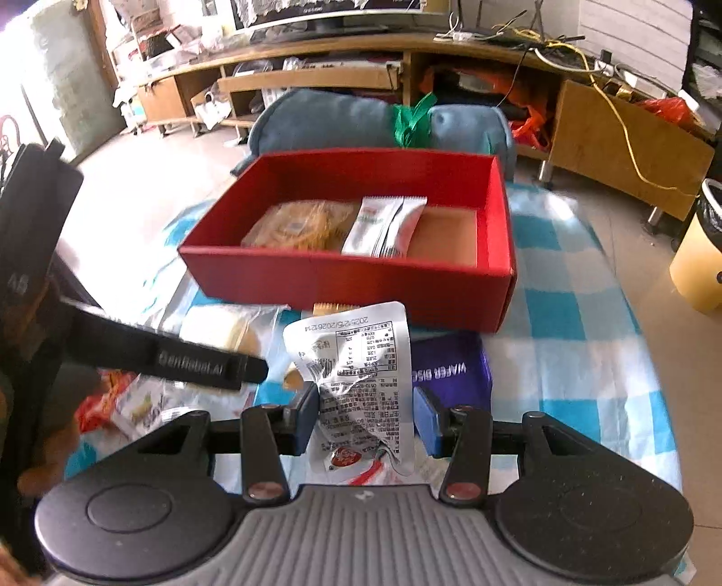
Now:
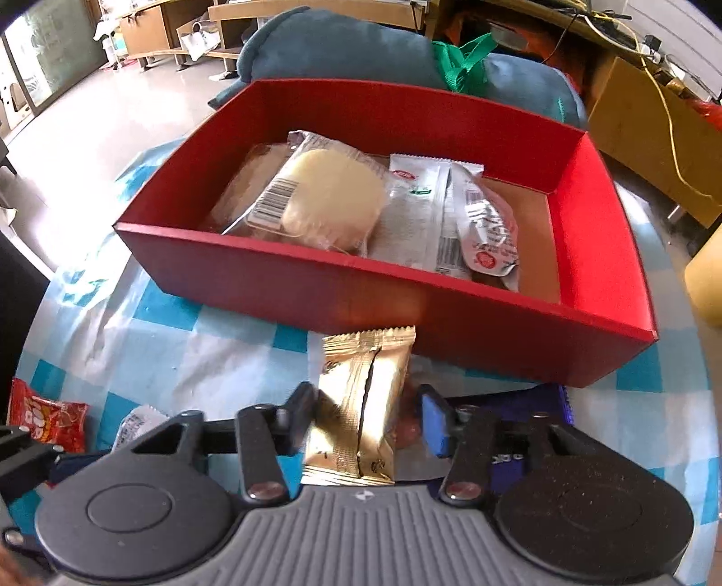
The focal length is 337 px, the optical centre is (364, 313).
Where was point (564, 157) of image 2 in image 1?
[484, 179]
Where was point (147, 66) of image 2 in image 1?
[165, 133]
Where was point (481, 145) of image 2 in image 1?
[423, 183]
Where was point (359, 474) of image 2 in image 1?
[322, 375]
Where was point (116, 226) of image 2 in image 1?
[180, 250]
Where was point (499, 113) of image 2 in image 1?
[428, 157]
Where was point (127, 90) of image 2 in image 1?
[149, 154]
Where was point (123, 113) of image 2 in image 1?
[149, 176]
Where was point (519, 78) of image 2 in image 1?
[457, 123]
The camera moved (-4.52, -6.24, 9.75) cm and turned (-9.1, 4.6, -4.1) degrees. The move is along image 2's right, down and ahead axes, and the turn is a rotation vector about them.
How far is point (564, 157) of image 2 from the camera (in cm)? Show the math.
Same point in image 1: (484, 179)
Lens distortion: too large to triangulate
Depth ≈ 21.6 cm
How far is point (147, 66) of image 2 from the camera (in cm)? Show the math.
Same point in image 1: (165, 133)
Lens distortion: too large to triangulate
Depth ≈ 107.5 cm
